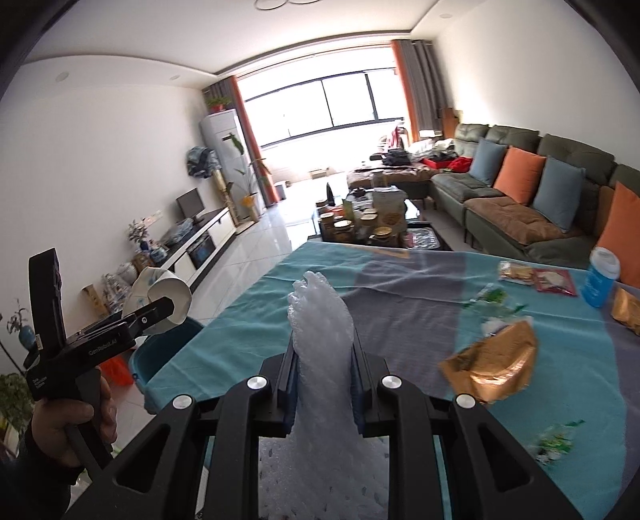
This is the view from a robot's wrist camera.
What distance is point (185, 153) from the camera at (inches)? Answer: It's 101.2 in away.
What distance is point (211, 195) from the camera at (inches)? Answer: It's 122.1 in away.
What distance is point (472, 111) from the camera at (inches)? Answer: It's 84.7 in away.
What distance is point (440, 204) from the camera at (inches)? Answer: It's 79.9 in away.
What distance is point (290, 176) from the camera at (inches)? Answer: It's 196.0 in away.
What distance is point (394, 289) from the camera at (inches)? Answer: It's 13.7 in away.
